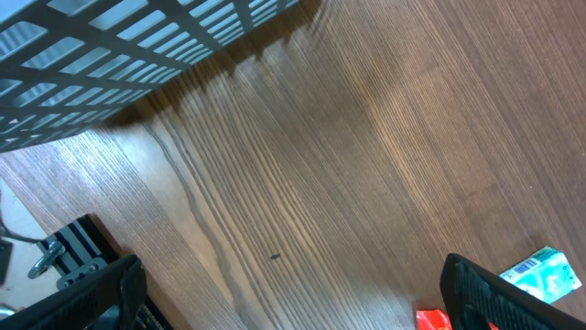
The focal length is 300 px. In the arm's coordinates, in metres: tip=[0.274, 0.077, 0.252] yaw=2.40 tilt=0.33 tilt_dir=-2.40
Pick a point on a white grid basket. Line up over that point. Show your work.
White grid basket: pixel (109, 55)
Going straight down, the gripper lands at: (286, 166)
Error right in the picture ≈ -0.100 m
Error up in the picture ≈ 0.084 m
Picture right, in the arm's axes = (cos(yaw), sin(yaw)) = (cos(2.40), sin(2.40)) = (-0.737, 0.675)
Picture up, in the arm's axes = (-sin(yaw), cos(yaw)) = (-0.675, -0.737)
Move = error right × picture right + error up × picture up = -0.100 × (-0.737, 0.675) + 0.084 × (-0.675, -0.737) = (0.017, -0.129) m
Target = tip + move = (0.274, 0.077) + (0.017, -0.129) = (0.291, -0.052) m
Distance to move = √(0.017² + (-0.129)²) = 0.130 m
Lined up before moving (within 0.02 m)? 0.130 ≥ 0.02, so no
